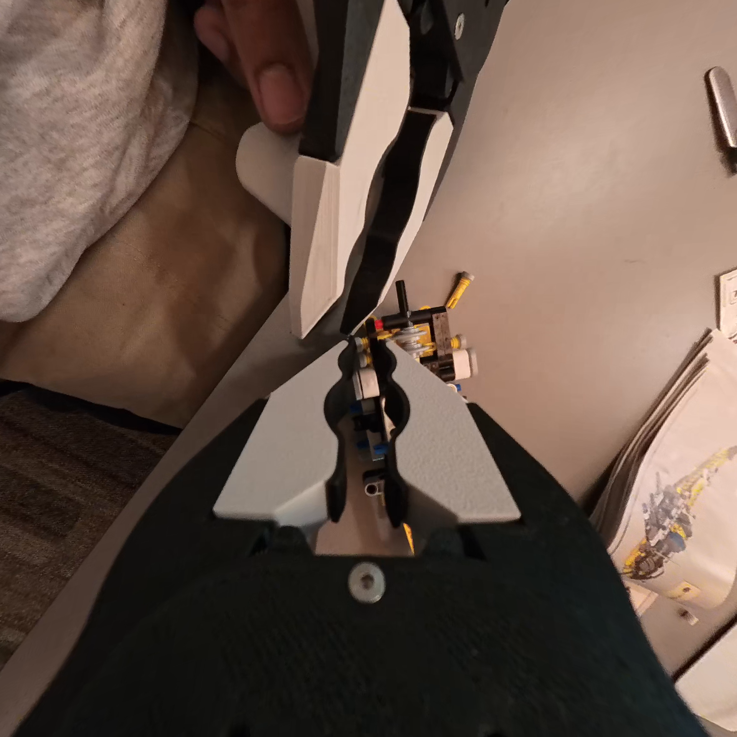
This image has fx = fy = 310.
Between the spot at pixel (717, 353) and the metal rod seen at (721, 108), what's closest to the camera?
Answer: the metal rod seen at (721, 108)
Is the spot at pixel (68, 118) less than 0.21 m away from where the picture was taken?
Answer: yes
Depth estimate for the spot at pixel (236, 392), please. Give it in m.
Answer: 0.183 m
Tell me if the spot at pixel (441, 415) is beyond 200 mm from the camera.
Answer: no
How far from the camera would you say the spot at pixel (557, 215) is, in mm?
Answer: 185 mm
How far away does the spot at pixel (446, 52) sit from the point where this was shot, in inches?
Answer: 4.2 in
